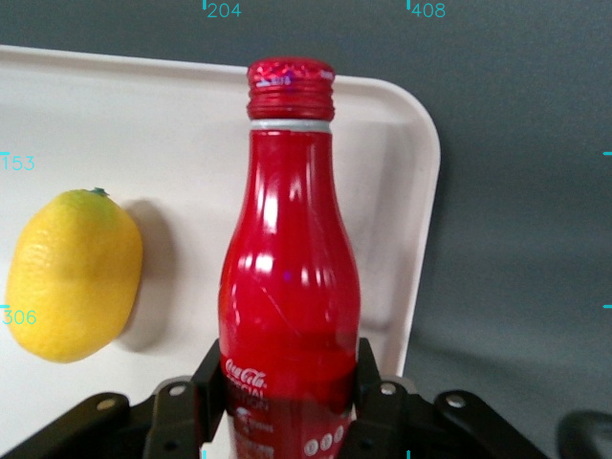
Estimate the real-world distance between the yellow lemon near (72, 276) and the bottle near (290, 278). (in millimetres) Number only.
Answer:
105
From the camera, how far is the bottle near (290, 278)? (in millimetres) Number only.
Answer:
104
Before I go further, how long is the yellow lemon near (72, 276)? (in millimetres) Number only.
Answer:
77
